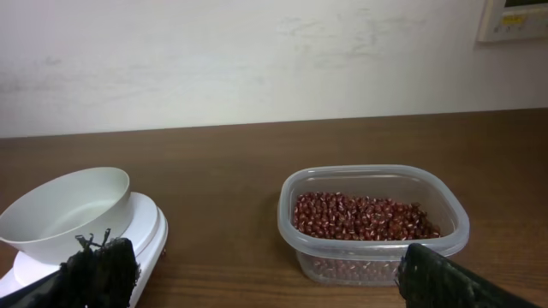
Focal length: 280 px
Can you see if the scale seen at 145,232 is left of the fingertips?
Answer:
Yes.
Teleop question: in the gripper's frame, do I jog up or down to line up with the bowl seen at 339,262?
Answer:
Down.
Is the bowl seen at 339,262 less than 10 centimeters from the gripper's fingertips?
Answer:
No.
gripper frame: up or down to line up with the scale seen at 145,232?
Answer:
Down.
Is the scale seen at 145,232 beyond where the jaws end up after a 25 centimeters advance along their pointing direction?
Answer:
No.
